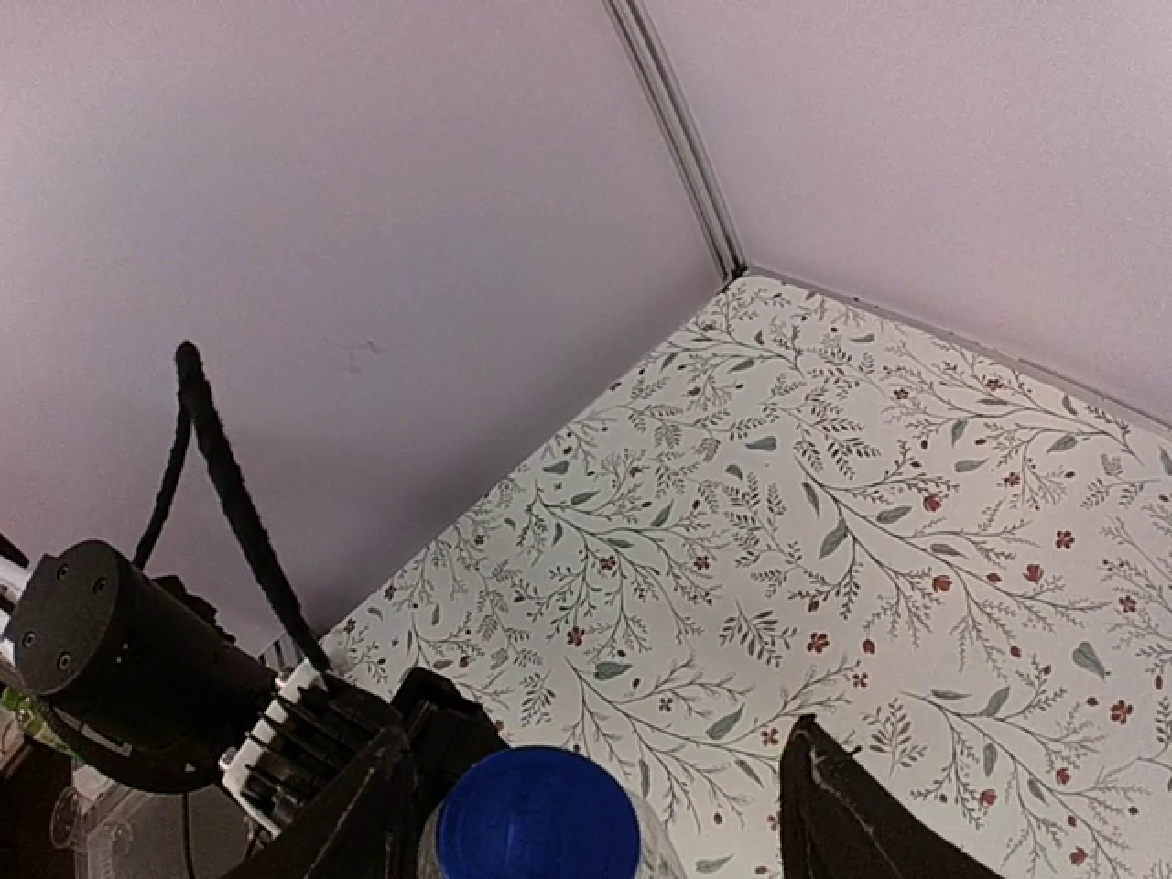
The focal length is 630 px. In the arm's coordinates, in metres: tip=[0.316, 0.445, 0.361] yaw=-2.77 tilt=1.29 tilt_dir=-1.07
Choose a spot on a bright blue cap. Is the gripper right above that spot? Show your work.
Bright blue cap: at (535, 813)
Spot straight below the gripper: (597, 755)
Offset right in the picture ≈ -0.004 m
Offset up in the picture ≈ -0.012 m
Picture right, in the arm's axes = (cos(yaw), sin(yaw)) = (cos(-2.77), sin(-2.77)) = (-0.932, -0.363)
Picture up, in the arm's axes = (-sin(yaw), cos(yaw)) = (0.363, -0.932)
Move = offset right × picture right + offset up × picture up = -0.004 × (-0.932, -0.363) + (-0.012) × (0.363, -0.932) = (-0.001, 0.013) m
New position = tip + move = (0.316, 0.445) + (-0.001, 0.013) = (0.315, 0.458) m
Distance to move = √((-0.001)² + 0.013²) = 0.013 m
Lined up (within 0.02 m)? 0.013 < 0.02, so yes
